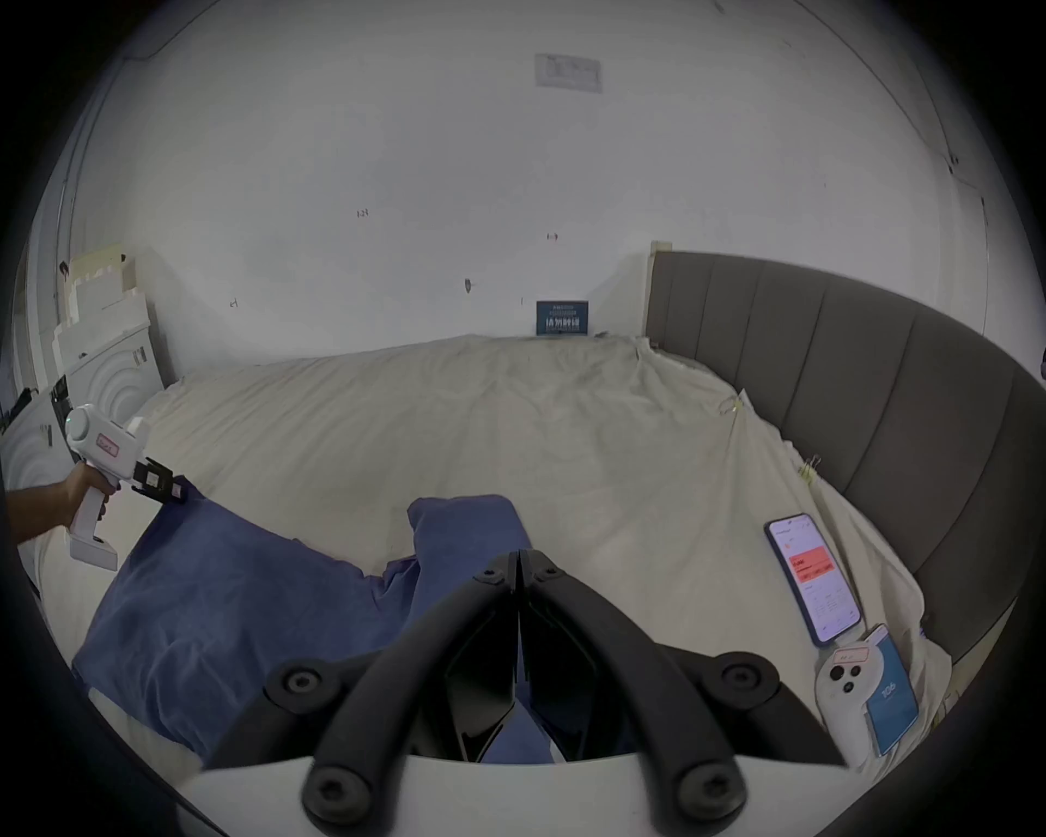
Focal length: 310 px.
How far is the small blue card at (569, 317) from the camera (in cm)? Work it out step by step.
Physical size ≈ 17.6 cm
Opposite edges: (536, 317), (588, 317)
Size in pixels = 588 - 536 = 52 px
Depth = focal length · physical size / size in pixels = 310 · 17.6 / 52 = 104.9 cm
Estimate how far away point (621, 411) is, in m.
0.50
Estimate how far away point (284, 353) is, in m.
0.95
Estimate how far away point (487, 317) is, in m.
0.98
